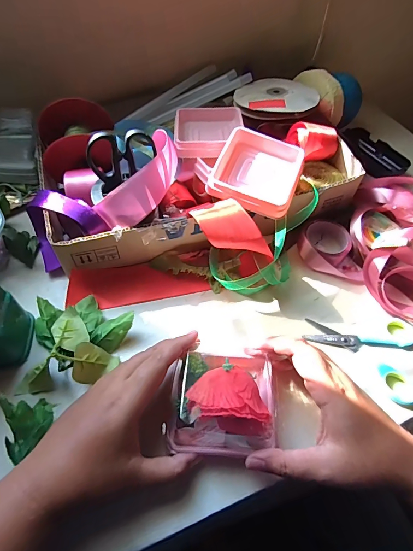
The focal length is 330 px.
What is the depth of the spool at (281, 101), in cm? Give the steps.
Endpoints: (233, 98), (320, 98)
Physical size ≈ 12.1 cm
Apparent size = 320 - 233 = 87 px
Distance from the camera = focal length · physical size / apparent size = 330 · 12.1 / 87 = 45.9 cm
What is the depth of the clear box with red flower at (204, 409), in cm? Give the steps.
Endpoints: (165, 422), (275, 422)
Physical size ≈ 9.2 cm
Apparent size = 275 - 165 = 110 px
Distance from the camera = focal length · physical size / apparent size = 330 · 9.2 / 110 = 27.6 cm
